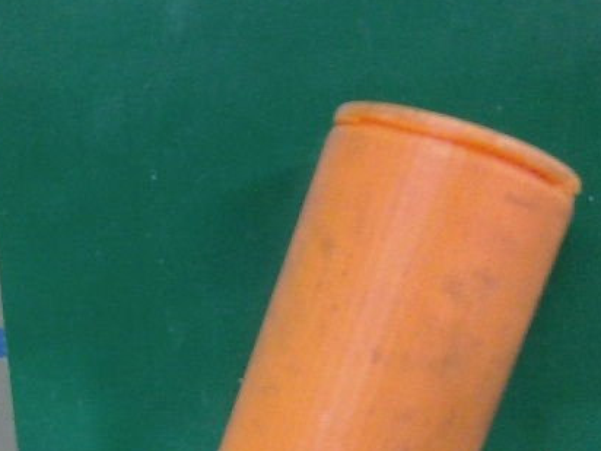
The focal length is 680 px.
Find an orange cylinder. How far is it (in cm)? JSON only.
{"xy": [432, 222], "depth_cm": 11.2}
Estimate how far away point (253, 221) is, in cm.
14.5
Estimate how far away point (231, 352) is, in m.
0.149
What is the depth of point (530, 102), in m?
0.141
